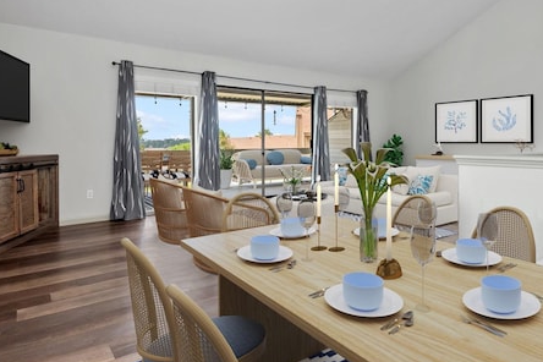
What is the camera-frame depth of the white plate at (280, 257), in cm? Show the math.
Edges: (236, 254), (293, 255)
Actual size across the line of sight ~ 22.6 cm
Apparent size = sqrt((293 - 236)**2 + (255 - 254)**2) = 57 px
Focal length ~ 380 px
Distance = focal length * actual size / apparent size = 380 * 22.6 / 57 = 150.7 cm
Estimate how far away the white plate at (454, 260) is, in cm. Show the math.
Edges: (440, 255), (502, 261)
Actual size across the line of sight ~ 22.8 cm
Apparent size = sqrt((502 - 440)**2 + (261 - 255)**2) = 62 px
Distance = focal length * actual size / apparent size = 380 * 22.8 / 62 = 139.7 cm
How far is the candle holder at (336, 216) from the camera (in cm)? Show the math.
Edges: (336, 203), (336, 252)
Actual size across the line of sight ~ 20.7 cm
Apparent size = 252 - 203 = 49 px
Distance = focal length * actual size / apparent size = 380 * 20.7 / 49 = 160.5 cm
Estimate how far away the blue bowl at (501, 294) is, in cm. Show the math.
Edges: (480, 294), (521, 294)
Actual size across the line of sight ~ 10.5 cm
Apparent size = 521 - 480 = 41 px
Distance = focal length * actual size / apparent size = 380 * 10.5 / 41 = 97.3 cm
